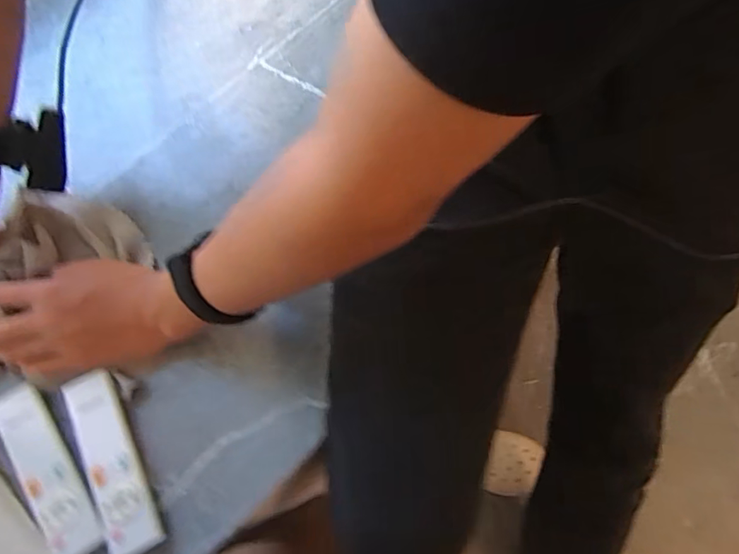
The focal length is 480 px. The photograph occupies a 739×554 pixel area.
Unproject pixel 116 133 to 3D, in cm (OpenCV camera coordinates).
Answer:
(-25.1, -14.2, 48.8)

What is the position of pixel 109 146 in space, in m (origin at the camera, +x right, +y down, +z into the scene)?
(-0.255, -0.128, 0.481)

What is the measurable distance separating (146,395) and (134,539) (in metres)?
0.103

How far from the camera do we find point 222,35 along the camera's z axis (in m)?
0.524

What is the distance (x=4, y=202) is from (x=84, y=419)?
0.211m

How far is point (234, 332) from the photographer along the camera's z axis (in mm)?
408

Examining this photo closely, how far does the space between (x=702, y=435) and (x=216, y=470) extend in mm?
947

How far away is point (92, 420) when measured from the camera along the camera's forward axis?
37.1cm

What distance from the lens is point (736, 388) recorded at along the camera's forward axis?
912 mm

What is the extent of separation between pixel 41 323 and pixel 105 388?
0.220 ft

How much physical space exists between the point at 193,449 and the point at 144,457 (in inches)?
1.39

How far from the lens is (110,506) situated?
1.135 feet

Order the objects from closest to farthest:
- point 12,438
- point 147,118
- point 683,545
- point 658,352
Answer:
point 12,438 < point 658,352 < point 147,118 < point 683,545

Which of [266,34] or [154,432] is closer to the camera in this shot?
[154,432]

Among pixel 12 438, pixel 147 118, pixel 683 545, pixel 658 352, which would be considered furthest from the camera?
pixel 683 545

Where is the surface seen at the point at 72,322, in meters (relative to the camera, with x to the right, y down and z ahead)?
(-0.230, 0.036, 0.376)

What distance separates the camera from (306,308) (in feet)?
1.306

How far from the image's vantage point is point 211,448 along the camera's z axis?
37.4 cm

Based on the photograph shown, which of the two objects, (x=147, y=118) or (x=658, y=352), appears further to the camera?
(x=147, y=118)

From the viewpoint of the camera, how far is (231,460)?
1.217ft

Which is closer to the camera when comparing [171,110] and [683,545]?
[171,110]

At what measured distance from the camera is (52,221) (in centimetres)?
43.9

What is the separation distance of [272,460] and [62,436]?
0.540 ft
